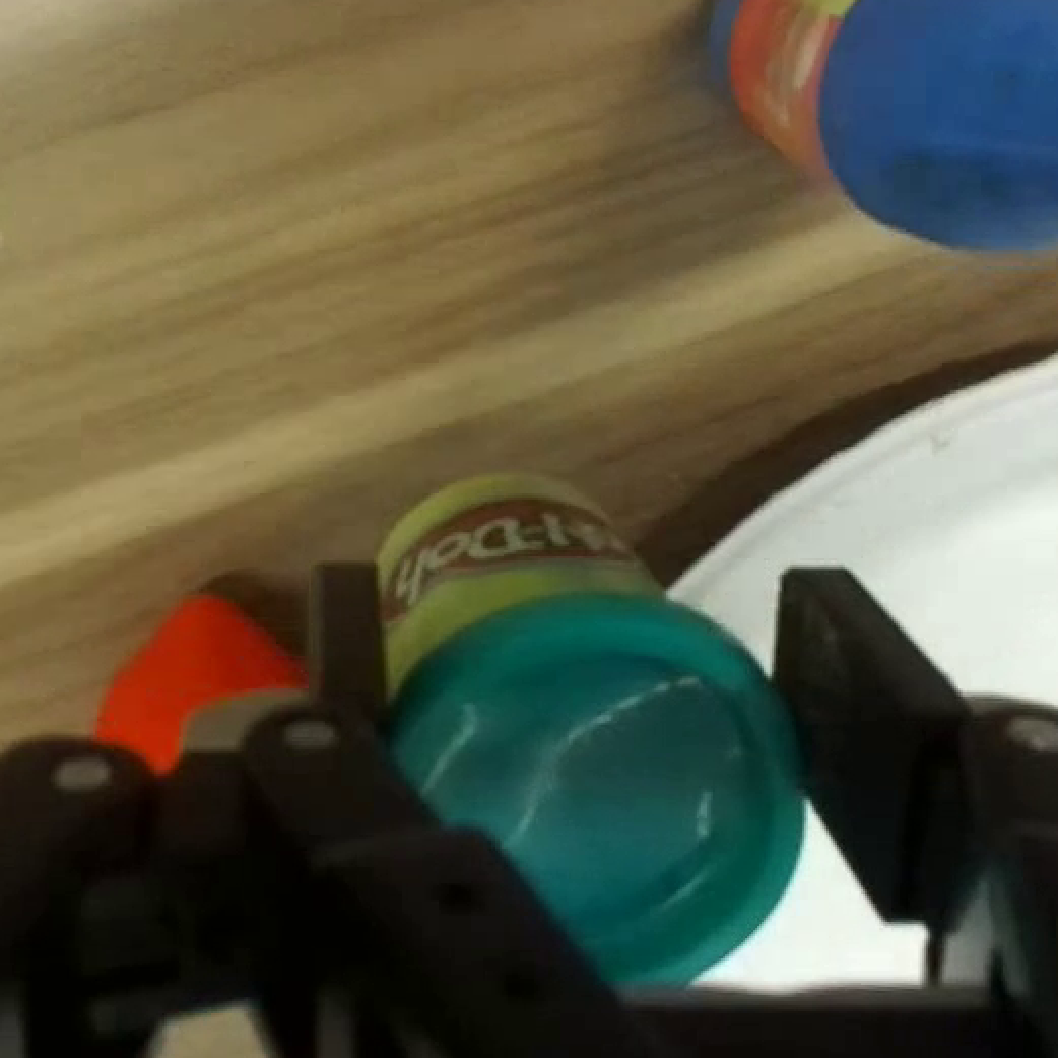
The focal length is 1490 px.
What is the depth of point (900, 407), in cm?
24.0
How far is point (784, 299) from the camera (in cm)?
23.2
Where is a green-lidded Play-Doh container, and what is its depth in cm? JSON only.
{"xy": [593, 736], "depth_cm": 15.9}
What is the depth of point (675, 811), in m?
0.162
